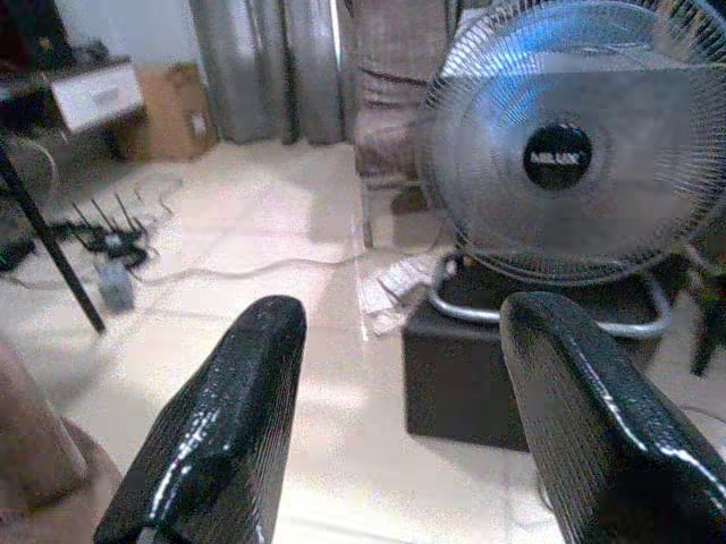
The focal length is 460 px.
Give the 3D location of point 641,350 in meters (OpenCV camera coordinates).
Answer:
(0.482, 0.136, 0.800)

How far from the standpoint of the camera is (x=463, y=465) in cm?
94.1

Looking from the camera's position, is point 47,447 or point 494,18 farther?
point 494,18

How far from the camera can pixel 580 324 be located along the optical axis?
0.254 ft

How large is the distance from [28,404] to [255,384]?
1.922 ft

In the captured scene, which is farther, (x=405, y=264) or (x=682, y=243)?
(x=405, y=264)

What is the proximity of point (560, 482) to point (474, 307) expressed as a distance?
795 millimetres

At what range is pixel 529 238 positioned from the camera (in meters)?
0.764

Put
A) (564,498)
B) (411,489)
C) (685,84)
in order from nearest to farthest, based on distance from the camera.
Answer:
1. (564,498)
2. (685,84)
3. (411,489)

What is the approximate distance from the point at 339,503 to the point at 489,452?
12.78 inches

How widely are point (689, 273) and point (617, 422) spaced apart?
3.597 feet

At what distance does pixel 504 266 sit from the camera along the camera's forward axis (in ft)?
2.757

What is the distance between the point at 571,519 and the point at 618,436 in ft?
0.070

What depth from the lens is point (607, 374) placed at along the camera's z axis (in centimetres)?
6.7

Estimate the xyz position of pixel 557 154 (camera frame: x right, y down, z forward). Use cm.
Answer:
(28.1, -17.2, 67.2)

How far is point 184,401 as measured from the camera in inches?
2.53

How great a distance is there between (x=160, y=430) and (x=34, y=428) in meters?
0.592

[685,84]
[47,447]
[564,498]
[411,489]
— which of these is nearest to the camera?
[564,498]

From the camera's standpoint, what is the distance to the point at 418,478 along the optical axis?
924 mm

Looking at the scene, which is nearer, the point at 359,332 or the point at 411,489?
the point at 411,489

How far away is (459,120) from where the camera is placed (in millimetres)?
739

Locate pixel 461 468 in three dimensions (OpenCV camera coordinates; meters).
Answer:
(0.196, 0.399, 0.937)

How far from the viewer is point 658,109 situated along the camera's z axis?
2.118 ft
